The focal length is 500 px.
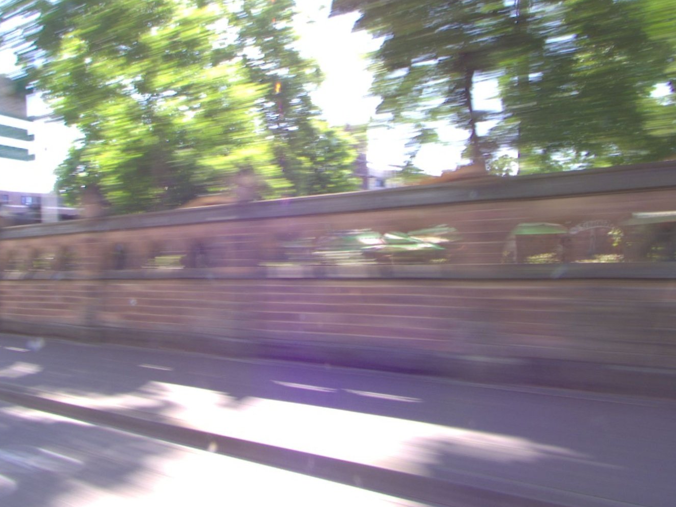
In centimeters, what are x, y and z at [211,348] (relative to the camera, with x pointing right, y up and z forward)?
(-198, -143, 758)

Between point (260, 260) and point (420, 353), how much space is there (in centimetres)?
268

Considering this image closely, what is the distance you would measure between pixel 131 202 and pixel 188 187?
1498 mm

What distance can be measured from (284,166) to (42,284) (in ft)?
61.4

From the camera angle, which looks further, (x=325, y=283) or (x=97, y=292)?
(x=97, y=292)

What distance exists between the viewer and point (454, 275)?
609 cm

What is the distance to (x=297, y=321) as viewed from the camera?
6.95 m

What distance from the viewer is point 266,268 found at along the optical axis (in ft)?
24.1

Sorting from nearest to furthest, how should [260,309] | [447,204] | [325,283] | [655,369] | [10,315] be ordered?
[655,369] → [447,204] → [325,283] → [260,309] → [10,315]

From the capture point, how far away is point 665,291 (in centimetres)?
520

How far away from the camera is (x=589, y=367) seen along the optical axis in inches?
212

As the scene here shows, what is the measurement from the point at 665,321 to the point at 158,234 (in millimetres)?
6985

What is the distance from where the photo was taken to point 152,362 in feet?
23.5

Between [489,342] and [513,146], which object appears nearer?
[489,342]

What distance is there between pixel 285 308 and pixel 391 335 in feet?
5.25

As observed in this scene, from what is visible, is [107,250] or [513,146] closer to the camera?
[513,146]

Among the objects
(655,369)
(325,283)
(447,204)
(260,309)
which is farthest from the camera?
(260,309)

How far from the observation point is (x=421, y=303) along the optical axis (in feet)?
20.3

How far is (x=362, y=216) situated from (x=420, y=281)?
112 cm

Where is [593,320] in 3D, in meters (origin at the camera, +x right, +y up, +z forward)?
(2.61, -0.67, 5.42)

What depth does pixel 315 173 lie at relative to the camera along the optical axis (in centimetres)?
3173

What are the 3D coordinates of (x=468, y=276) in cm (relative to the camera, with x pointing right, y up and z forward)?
(147, -25, 588)

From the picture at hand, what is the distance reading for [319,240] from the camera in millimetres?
6861
